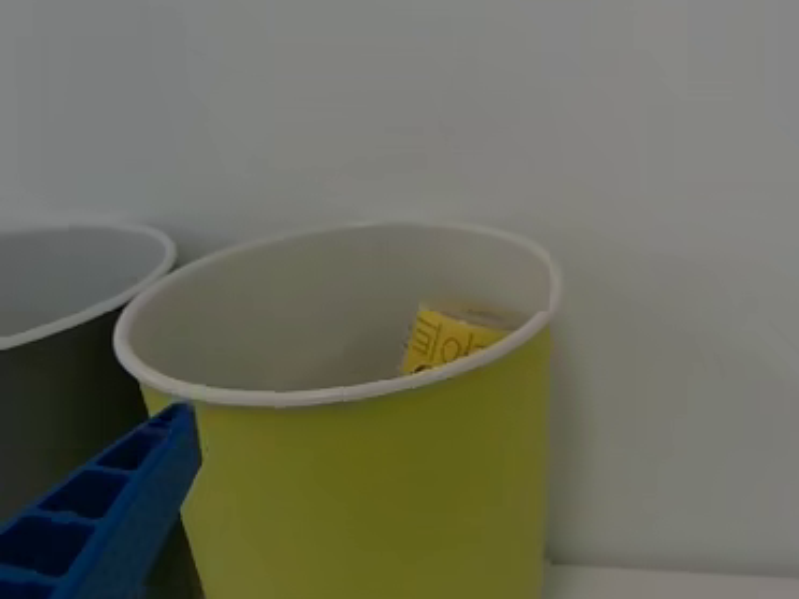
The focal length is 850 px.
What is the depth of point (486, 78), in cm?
45.1
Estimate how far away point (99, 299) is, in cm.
50.1
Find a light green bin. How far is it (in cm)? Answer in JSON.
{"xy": [368, 559], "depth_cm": 33.5}
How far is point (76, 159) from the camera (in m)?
0.509
